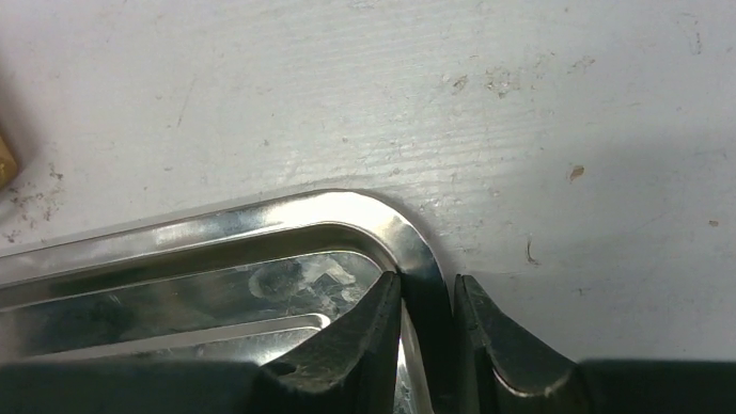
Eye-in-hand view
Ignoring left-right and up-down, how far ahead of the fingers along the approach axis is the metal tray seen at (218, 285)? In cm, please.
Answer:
0.8 centimetres
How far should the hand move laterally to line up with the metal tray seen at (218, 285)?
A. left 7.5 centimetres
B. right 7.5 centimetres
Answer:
A
